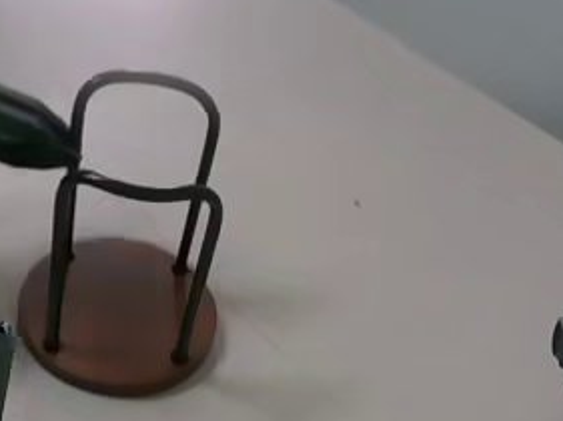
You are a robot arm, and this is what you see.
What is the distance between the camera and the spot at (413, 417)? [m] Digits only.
0.42
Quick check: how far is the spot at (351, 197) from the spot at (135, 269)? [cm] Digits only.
18
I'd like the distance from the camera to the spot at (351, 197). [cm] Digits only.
57
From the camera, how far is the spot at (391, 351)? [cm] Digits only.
46
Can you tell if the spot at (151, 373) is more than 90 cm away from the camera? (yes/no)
No.
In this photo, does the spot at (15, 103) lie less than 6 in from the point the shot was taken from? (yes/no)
No.
